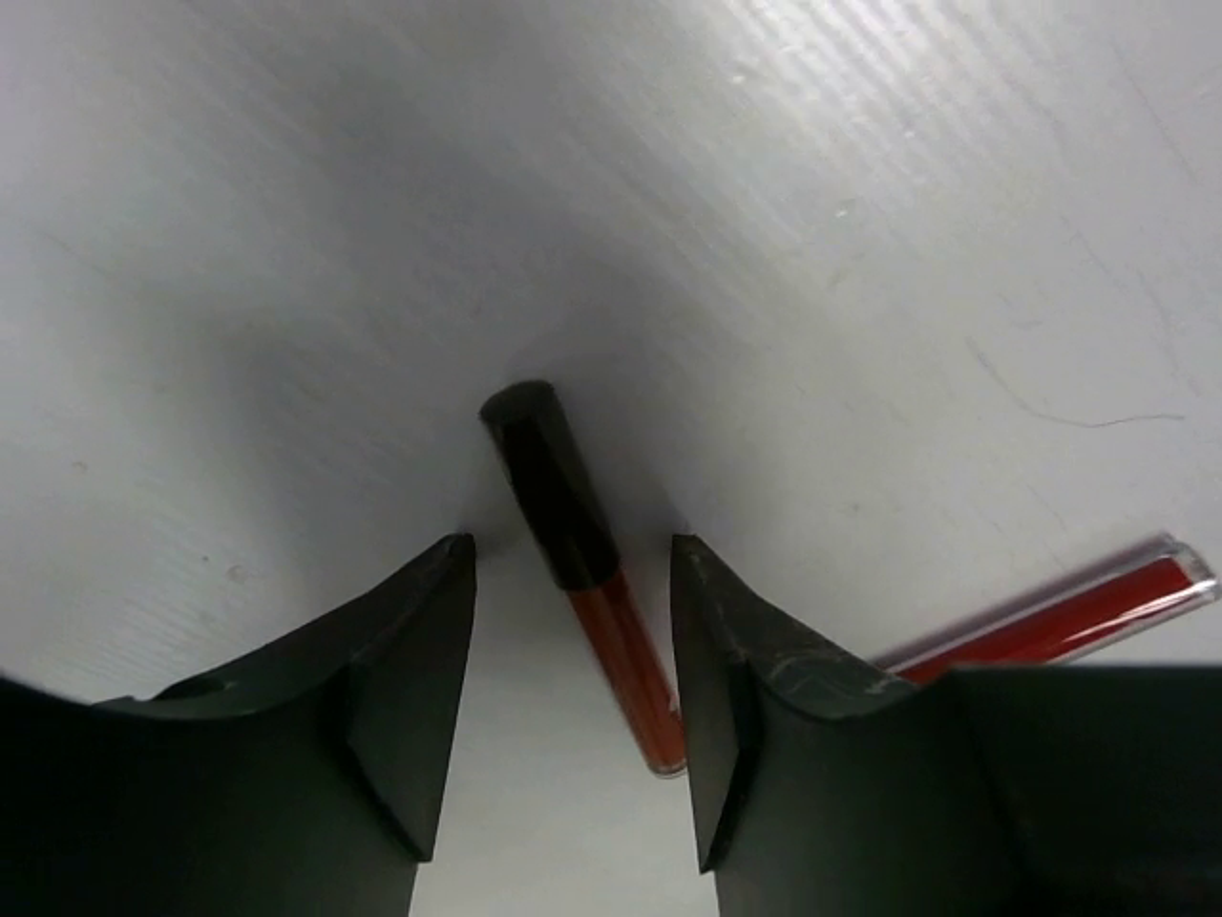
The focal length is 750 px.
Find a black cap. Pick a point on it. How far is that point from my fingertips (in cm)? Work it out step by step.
Where the fingertips would meet: pixel (569, 550), depth ≈ 14.9 cm
Black cap: pixel (524, 415), depth ≈ 12.3 cm
Ahead = object depth − fingertip depth = 12.3 − 14.9 = -2.6 cm
Right of the fingertips ≈ -0.7 cm
Down from the fingertips ≈ -2.5 cm
Distance = √(ahead² + right² + down²) = √((-2.6)² + (-0.7)² + (-2.5)²) = 3.7 cm
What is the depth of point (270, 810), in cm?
6.1
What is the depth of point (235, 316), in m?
0.122
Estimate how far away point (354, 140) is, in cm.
10.8
